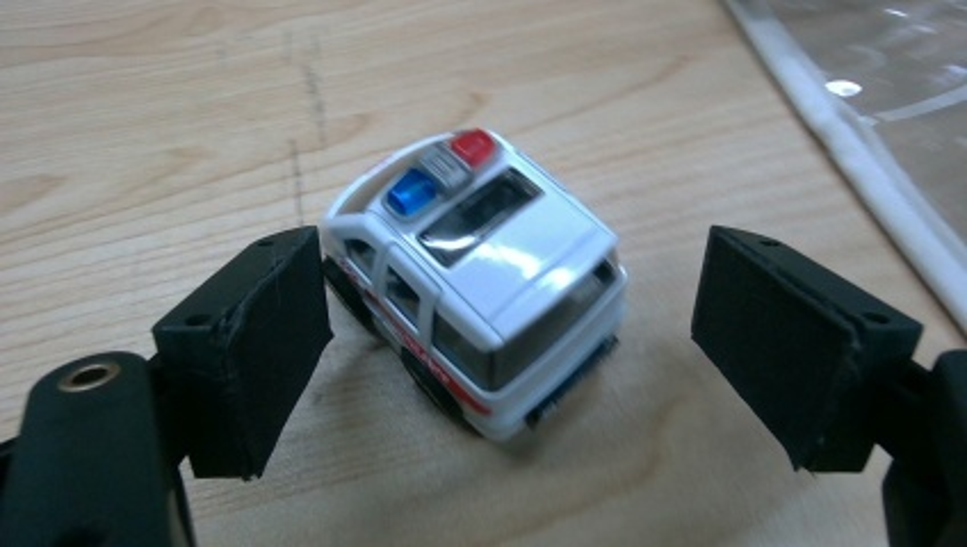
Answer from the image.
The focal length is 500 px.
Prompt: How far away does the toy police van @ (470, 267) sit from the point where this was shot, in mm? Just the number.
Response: 87

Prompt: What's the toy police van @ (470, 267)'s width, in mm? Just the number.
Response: 58

